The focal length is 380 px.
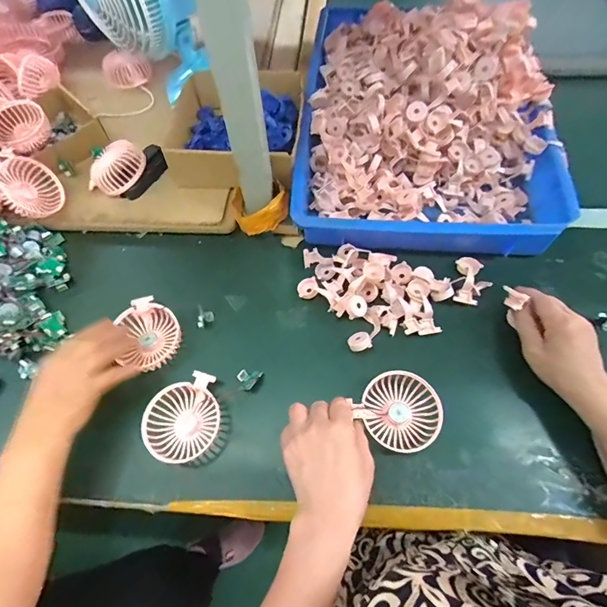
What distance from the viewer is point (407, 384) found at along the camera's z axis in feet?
1.544

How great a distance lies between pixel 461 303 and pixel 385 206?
175 millimetres

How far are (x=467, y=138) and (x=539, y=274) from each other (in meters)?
0.223

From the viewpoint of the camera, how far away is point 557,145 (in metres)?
0.537

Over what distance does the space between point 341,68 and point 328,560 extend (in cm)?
66.8

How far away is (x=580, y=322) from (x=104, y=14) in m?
0.738

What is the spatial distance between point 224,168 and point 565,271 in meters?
0.503

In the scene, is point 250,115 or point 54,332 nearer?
point 250,115

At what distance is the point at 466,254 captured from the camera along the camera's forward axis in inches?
21.82

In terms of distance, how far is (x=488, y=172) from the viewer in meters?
0.571

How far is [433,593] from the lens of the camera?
0.269m

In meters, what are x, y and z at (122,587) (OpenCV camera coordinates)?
(-0.302, 0.471, 0.634)

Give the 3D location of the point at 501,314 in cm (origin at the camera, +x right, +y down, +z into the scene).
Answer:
(25.2, 1.3, 48.9)

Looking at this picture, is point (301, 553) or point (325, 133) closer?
point (301, 553)

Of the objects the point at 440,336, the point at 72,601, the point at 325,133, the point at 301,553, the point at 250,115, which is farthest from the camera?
the point at 72,601

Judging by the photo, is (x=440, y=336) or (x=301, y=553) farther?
(x=440, y=336)

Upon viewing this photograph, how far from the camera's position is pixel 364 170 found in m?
0.567

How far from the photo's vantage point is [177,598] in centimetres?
69.1

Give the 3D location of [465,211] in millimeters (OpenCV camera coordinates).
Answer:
(238, -136, 563)

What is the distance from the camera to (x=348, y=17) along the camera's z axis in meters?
0.720

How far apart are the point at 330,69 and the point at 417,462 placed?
61.5 cm

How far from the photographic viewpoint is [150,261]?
582 millimetres

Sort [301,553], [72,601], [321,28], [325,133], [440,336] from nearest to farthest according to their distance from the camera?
[301,553], [440,336], [325,133], [72,601], [321,28]
